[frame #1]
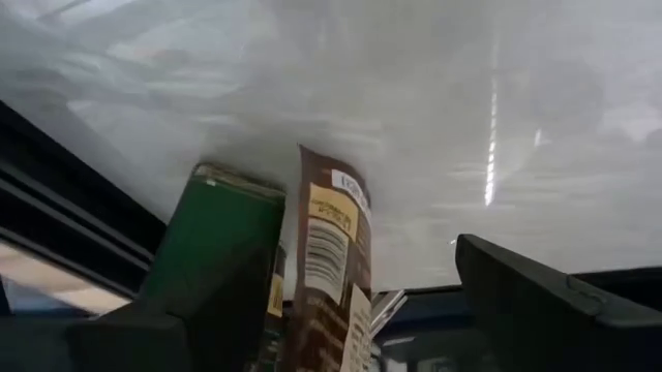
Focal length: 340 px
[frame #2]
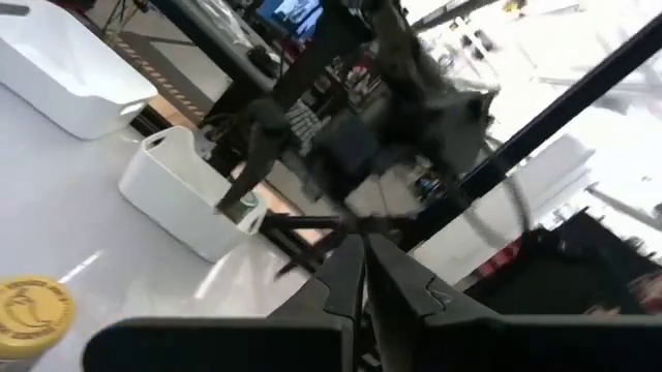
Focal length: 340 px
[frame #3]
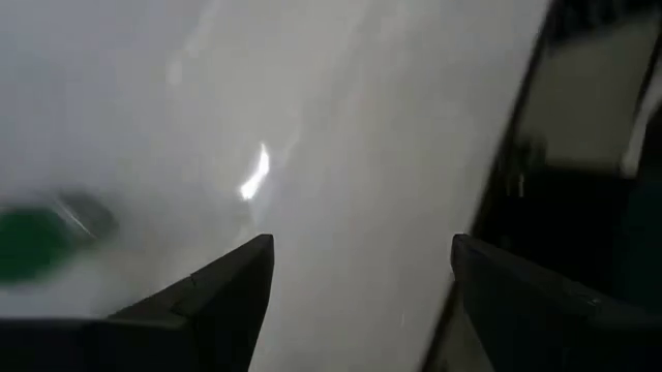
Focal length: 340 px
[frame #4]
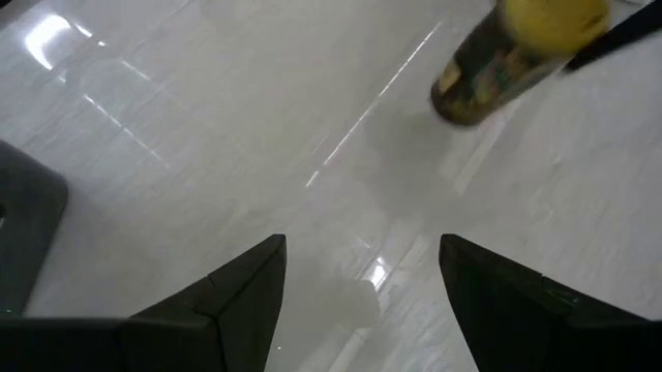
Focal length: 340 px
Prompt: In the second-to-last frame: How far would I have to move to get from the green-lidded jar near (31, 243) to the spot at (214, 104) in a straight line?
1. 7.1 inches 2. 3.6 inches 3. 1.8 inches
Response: 1

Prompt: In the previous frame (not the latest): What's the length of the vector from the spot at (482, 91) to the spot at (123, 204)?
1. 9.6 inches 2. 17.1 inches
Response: 2

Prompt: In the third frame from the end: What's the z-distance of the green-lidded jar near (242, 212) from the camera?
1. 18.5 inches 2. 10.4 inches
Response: 1

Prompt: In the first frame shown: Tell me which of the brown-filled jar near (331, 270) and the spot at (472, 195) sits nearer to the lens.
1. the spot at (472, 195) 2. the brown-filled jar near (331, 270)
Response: 2

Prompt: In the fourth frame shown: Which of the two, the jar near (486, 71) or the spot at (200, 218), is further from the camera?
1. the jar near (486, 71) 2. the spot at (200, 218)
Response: 2

